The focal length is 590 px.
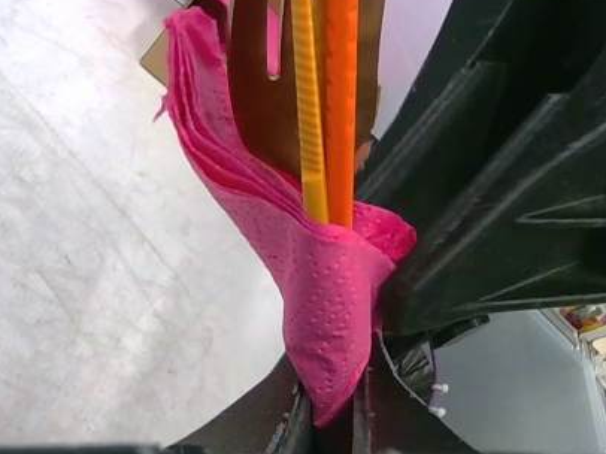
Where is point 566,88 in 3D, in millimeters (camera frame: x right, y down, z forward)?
(75, -40, 164)

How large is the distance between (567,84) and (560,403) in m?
0.713

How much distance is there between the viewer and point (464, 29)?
0.503ft

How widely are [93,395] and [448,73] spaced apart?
0.279 metres

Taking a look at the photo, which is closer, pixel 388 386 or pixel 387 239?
pixel 388 386

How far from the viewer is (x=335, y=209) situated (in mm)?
107

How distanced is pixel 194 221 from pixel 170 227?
0.025 m

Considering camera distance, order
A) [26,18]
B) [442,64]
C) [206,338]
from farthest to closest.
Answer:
[26,18]
[206,338]
[442,64]

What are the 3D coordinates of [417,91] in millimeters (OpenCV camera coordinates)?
(30, -35, 153)

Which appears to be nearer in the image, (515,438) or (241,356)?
(241,356)

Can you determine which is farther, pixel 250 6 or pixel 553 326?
pixel 553 326

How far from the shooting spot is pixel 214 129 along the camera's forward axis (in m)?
0.115

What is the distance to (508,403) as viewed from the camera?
2.160 feet

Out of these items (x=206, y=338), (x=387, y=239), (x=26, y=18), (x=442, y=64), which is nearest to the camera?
(x=387, y=239)

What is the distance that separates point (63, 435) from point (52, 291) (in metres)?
0.085

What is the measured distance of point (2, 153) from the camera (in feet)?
1.272

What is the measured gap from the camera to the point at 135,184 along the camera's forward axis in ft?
1.467

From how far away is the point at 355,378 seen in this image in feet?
0.341

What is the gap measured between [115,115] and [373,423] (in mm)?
433

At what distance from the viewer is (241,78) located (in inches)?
4.39

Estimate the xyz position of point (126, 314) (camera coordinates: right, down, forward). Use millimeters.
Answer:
(-111, 56, 382)

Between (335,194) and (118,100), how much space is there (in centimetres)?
41.6

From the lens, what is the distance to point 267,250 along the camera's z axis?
113mm
